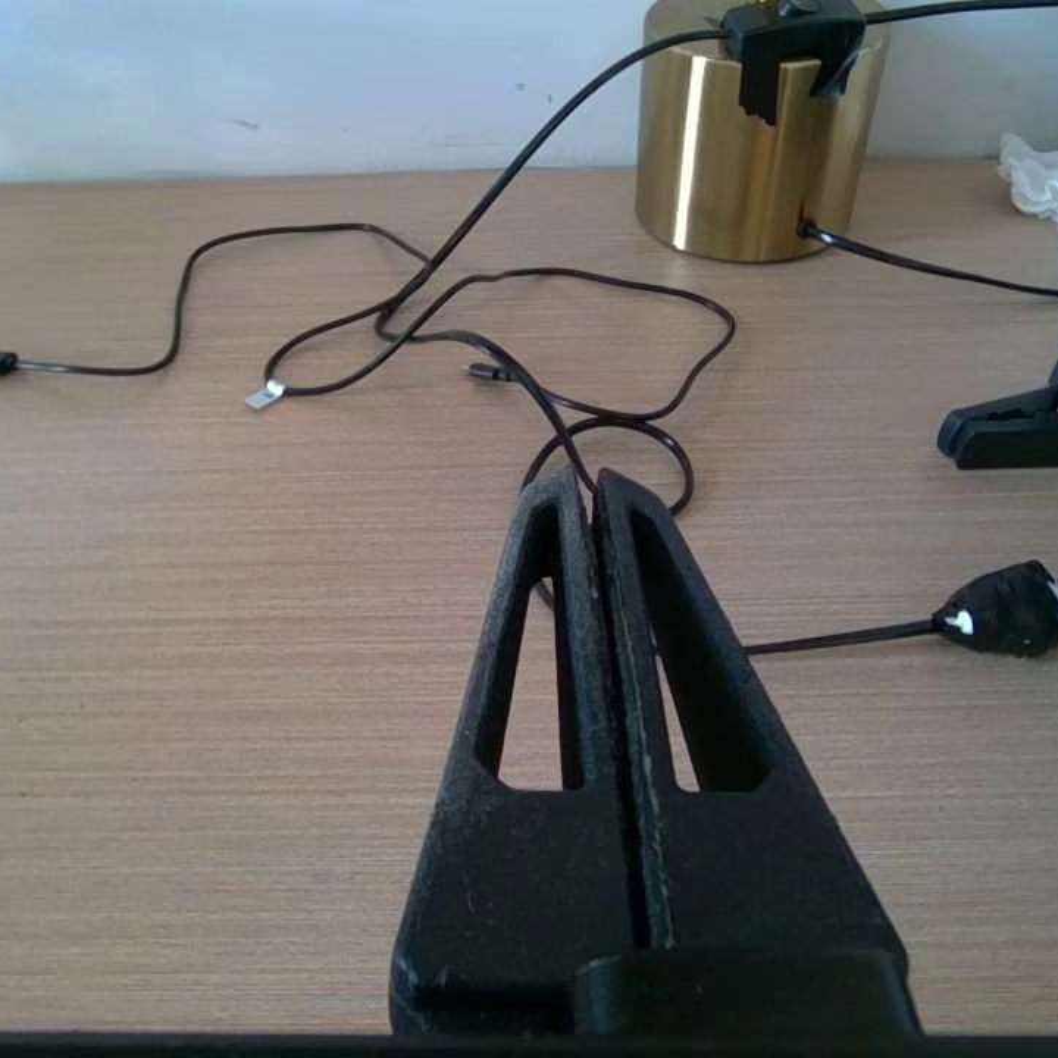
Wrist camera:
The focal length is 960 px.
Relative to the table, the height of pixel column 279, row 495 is 0.0 centimetres.
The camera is 27.9 centimetres above the table.
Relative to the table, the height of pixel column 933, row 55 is 6.1 centimetres.
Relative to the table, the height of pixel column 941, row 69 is 5.4 centimetres.
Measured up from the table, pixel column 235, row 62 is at 6.5 centimetres.
